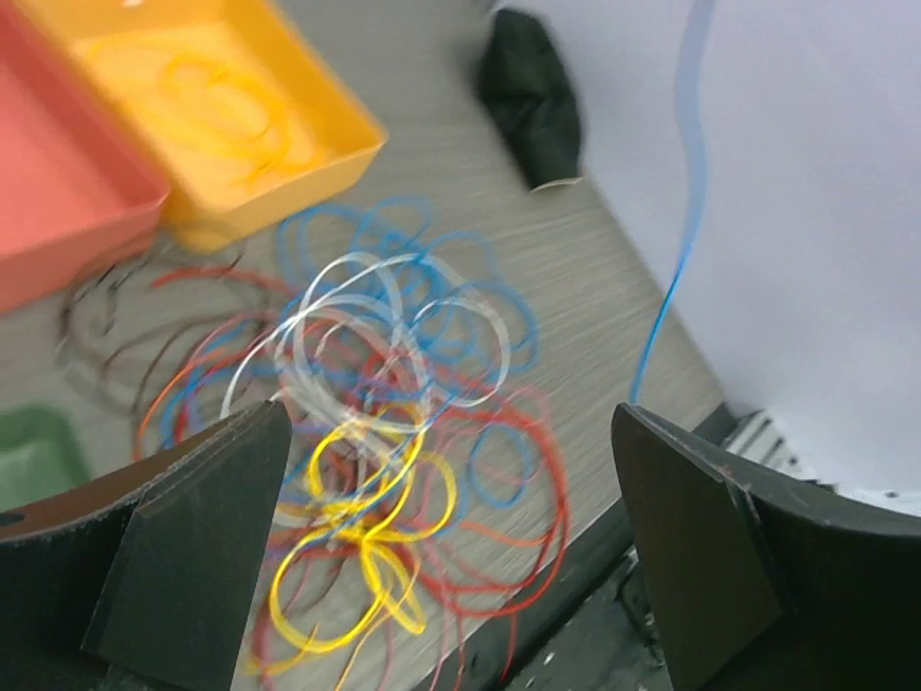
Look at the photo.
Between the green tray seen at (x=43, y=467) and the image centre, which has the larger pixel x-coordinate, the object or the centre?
The centre
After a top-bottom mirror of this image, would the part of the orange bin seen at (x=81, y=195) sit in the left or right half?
Left
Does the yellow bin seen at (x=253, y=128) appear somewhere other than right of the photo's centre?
Yes
